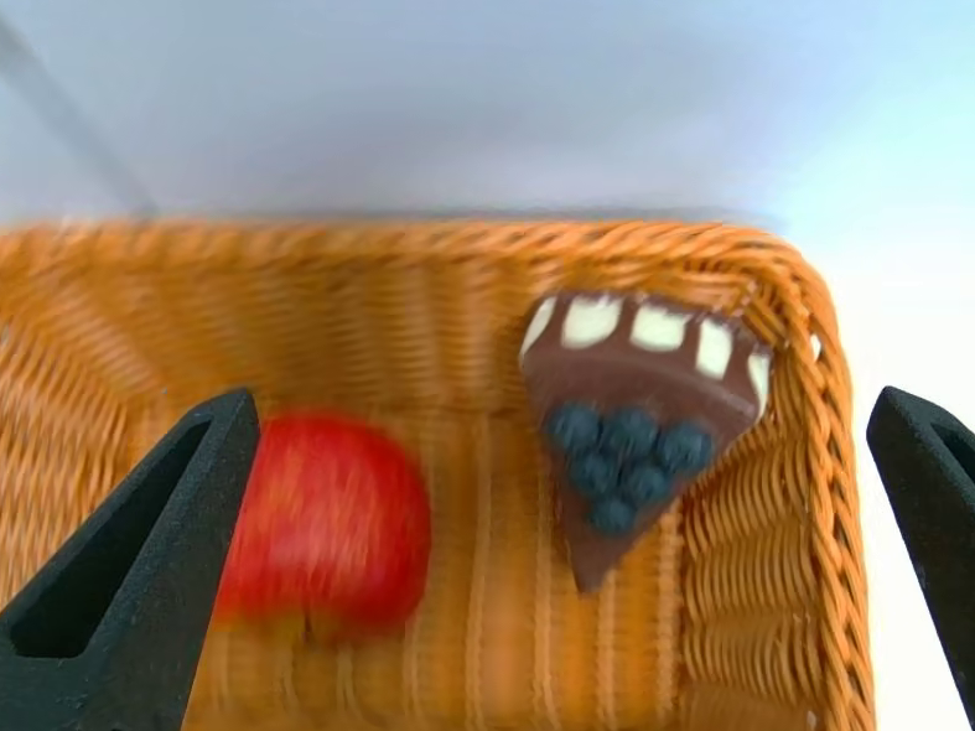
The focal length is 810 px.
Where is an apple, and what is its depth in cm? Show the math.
Location: (330, 523)
Edge pixels: (319, 613), (341, 417)
Span in pixels = √((341 − 319)² + (613 − 417)²) = 197 px
Real span ≈ 6.0 cm
Distance = focal length × real span / span in pixels = 810 × 6.0 / 197 = 24.7 cm
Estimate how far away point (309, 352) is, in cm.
30.1
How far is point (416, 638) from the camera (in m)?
0.30
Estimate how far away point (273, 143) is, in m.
0.23
